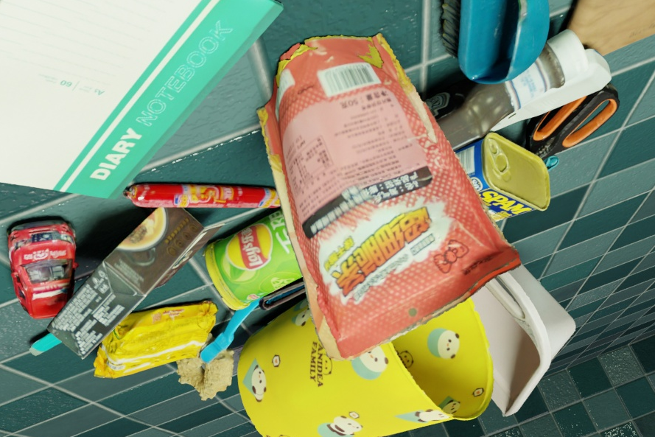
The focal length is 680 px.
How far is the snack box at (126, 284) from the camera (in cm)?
57.5
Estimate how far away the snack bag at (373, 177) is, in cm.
44.1
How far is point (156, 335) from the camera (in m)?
0.757
